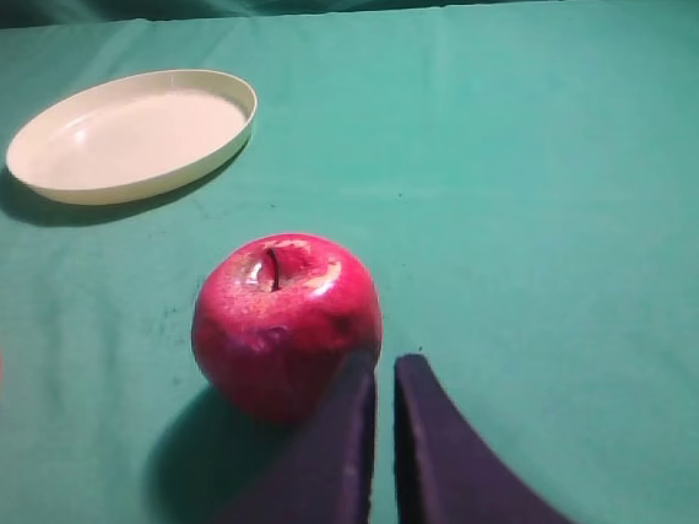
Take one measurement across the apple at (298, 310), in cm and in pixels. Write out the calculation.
Actual size ≈ 7.4 cm
Endpoints: (211, 381), (359, 262)
Size in pixels = √((359 - 211)² + (381 - 262)²) = 190 px
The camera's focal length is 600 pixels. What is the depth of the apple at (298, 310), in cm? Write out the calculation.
Depth = focal length × actual size / size in pixels = 600 × 7.4 / 190 = 23.4 cm
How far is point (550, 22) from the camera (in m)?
0.604
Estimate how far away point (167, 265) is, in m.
0.356
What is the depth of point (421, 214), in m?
0.373
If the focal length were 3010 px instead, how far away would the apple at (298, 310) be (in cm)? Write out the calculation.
Depth = focal length × actual size / size in pixels = 3010 × 7.4 / 190 = 117.2 cm
